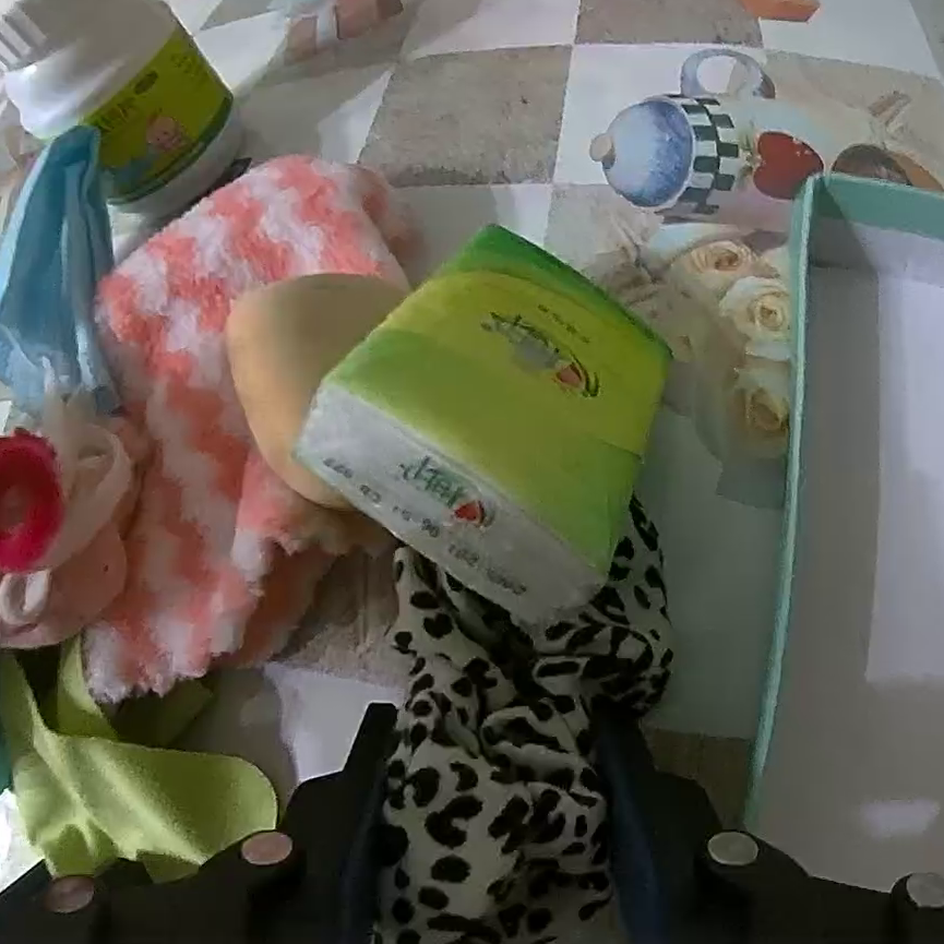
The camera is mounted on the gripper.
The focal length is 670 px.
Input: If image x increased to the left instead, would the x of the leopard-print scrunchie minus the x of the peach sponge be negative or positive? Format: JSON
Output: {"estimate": "negative"}
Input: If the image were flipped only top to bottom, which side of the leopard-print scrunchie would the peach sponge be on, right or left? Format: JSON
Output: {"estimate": "left"}
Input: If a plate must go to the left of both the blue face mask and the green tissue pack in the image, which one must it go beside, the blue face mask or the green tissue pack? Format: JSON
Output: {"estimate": "the blue face mask"}
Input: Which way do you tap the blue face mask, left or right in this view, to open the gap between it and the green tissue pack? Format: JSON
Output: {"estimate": "left"}
